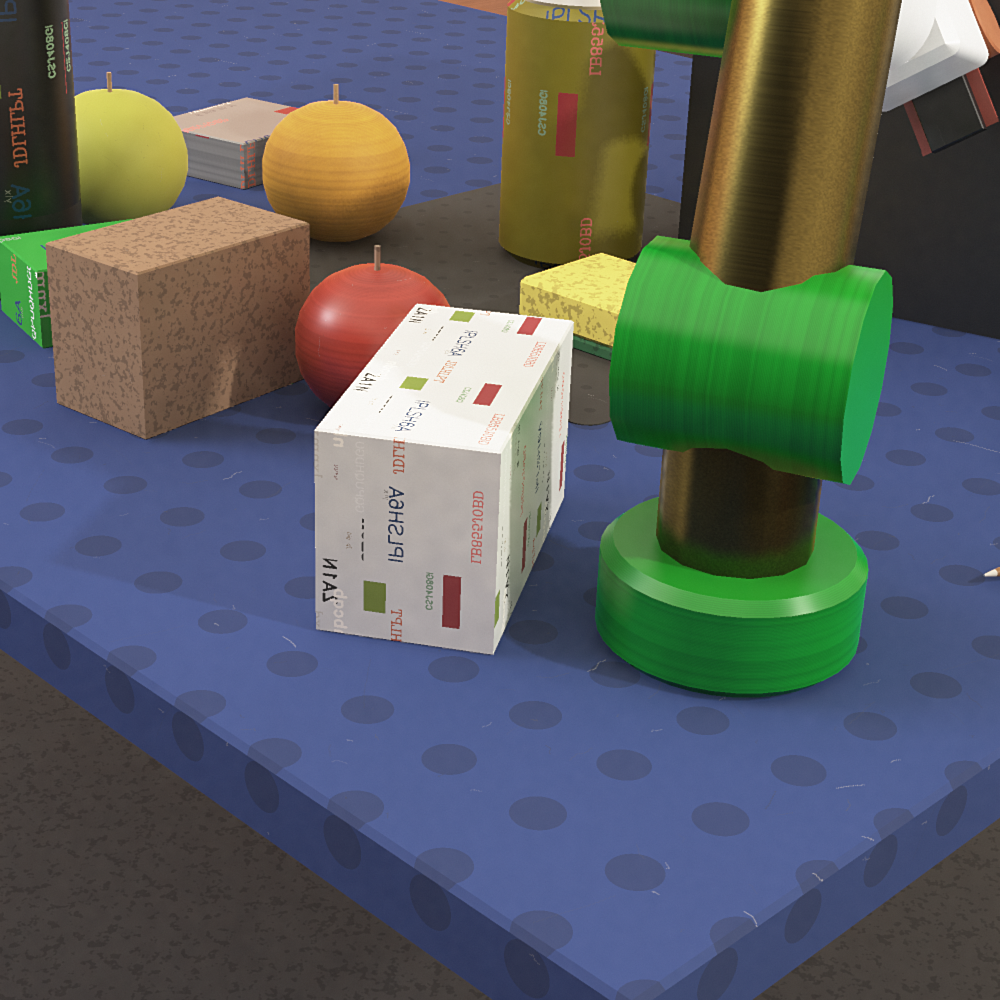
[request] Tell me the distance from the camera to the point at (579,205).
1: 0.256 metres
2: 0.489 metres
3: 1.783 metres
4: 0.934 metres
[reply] 4
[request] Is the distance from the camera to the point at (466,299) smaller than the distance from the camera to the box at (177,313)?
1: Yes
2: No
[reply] 2
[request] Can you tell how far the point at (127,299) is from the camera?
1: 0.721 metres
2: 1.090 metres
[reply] 1
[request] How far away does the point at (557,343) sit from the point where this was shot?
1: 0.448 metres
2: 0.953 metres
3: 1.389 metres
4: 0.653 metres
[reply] 4
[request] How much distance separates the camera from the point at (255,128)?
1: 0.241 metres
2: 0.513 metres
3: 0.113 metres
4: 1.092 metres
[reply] 4
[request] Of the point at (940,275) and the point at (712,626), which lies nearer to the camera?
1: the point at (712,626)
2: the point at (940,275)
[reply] 1
